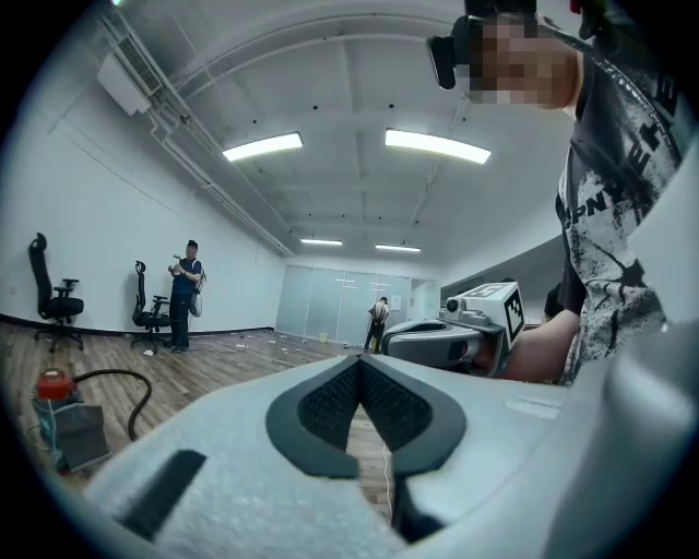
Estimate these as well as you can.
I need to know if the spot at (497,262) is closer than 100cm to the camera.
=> Nope
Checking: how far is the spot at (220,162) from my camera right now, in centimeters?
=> 217.7cm
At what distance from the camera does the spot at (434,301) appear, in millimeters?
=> 5012mm
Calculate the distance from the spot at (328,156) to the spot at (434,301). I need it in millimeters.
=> 4901mm
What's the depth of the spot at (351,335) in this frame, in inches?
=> 195.9in
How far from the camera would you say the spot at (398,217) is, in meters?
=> 4.352m
